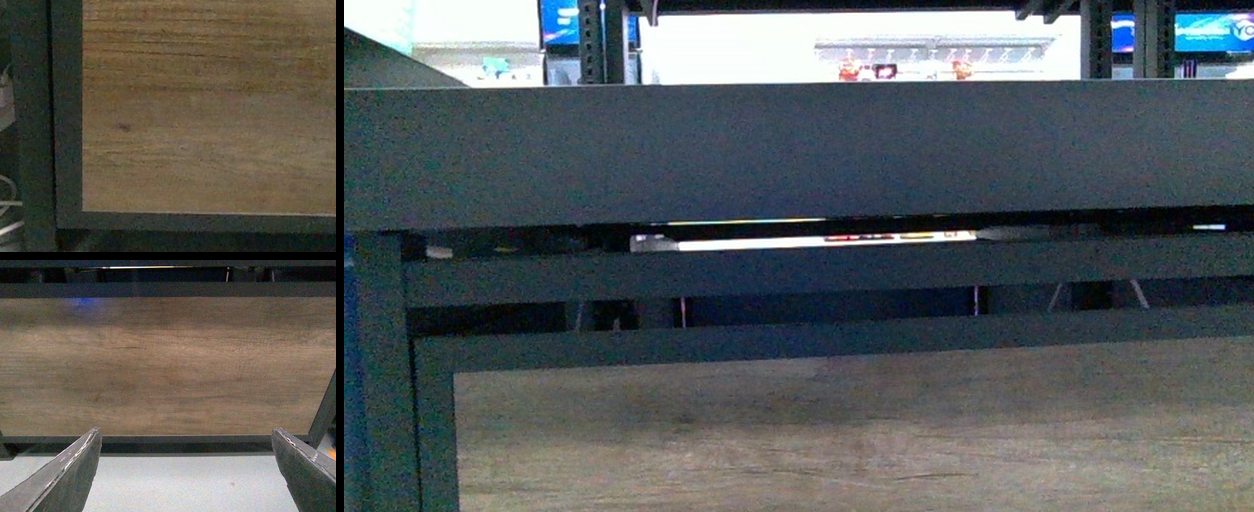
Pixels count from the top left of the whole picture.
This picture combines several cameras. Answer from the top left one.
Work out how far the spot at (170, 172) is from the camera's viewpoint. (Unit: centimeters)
61.0 cm
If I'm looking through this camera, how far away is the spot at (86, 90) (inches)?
20.8 in
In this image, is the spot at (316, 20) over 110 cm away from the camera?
nope
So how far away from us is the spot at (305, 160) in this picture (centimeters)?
60.6 cm
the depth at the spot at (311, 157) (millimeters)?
605 mm
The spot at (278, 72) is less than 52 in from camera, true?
yep
